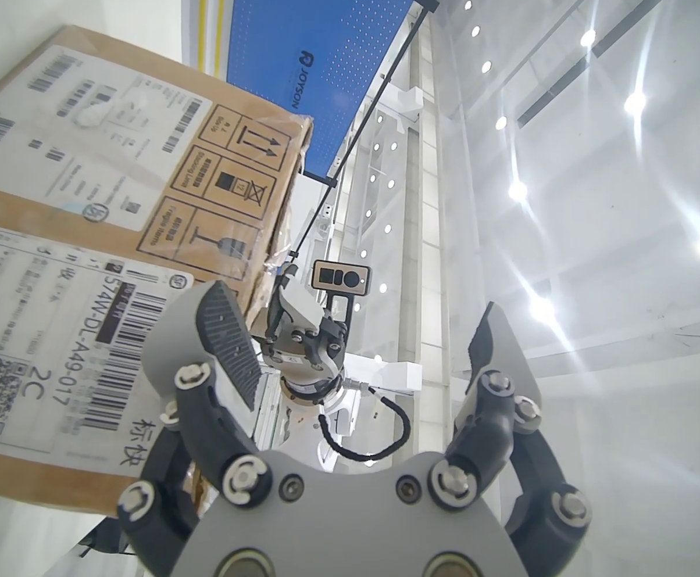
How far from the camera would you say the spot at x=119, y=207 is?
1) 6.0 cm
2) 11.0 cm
2
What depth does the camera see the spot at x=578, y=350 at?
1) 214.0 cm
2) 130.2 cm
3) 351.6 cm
3
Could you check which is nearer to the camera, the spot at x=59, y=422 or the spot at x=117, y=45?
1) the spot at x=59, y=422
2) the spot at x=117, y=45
1
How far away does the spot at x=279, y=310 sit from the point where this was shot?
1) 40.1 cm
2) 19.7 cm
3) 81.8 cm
2
